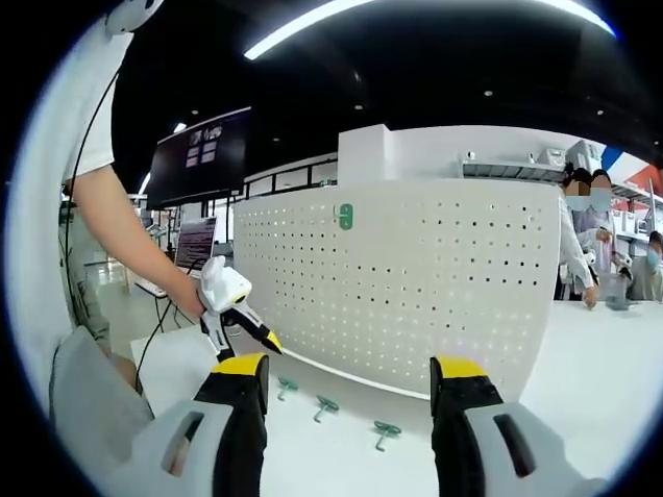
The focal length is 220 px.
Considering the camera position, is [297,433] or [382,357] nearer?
[297,433]

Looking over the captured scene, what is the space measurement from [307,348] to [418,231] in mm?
337

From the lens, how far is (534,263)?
20.9cm

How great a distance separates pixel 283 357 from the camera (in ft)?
1.519

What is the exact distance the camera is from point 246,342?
52.5 centimetres

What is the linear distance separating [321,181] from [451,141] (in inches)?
96.79

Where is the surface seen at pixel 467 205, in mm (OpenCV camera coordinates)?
(190, -62, 264)

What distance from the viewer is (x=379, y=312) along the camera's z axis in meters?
0.349

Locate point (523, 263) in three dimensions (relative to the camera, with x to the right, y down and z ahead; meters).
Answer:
(0.265, 0.018, 0.219)

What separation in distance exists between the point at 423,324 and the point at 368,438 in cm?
19.9

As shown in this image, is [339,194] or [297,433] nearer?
[297,433]

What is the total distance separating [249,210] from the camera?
533mm

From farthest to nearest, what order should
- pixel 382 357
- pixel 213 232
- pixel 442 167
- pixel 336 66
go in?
pixel 442 167
pixel 336 66
pixel 213 232
pixel 382 357

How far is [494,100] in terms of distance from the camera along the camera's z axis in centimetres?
159.4

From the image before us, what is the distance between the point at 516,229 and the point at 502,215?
29 mm

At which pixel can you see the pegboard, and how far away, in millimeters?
[437, 280], 295 millimeters

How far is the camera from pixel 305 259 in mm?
431

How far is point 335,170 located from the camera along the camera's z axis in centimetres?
386.4
